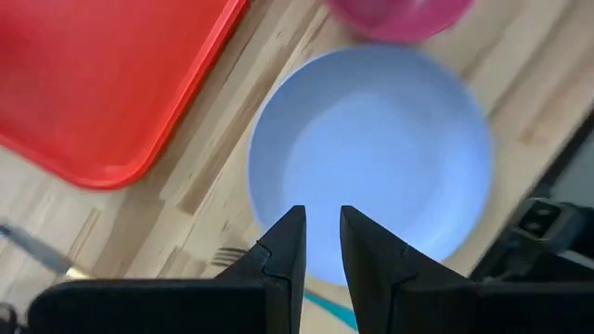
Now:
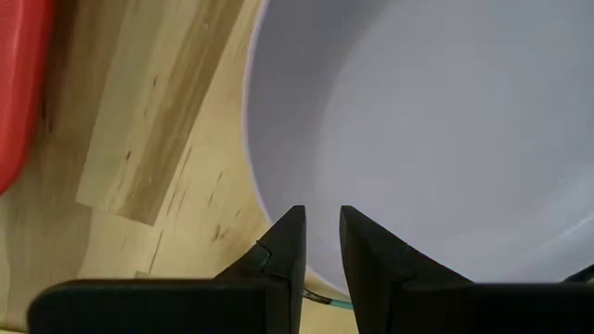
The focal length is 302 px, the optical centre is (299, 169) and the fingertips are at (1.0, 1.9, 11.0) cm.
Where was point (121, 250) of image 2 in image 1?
[171, 229]
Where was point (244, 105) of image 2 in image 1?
[250, 141]
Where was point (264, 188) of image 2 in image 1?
[255, 197]
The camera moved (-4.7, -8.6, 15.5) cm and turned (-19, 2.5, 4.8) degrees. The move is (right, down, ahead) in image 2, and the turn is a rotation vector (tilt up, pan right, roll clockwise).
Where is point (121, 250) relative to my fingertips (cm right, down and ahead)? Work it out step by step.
In image 1: (171, 229)
Lens distortion: small
Corrected for the turn = (171, 229) rotated by (19, -2.5, -4.8) degrees = (159, 139)
Parallax in y = 139 - 250 = -111 px
Pixels from centre = 139 - 169 = -30 px
Depth = (focal length · move down - pixels from centre · move ahead) / parallax = (302 · (-8.6) - (-30) · 15.5) / (-111) = (-2597.2 - (-465)) / (-111) = -2132.2 / (-111) = 19.2 cm
Right of the camera ≈ -11.5 cm
Down from the camera ≈ 5.3 cm
From the fingertips = (right, down, depth) - fingertips = (-11.5, 5.3, 19.2) - (1.0, 1.9, 11.0) = (-12.5, 3.4, 8.2) cm
Between the fingers? no
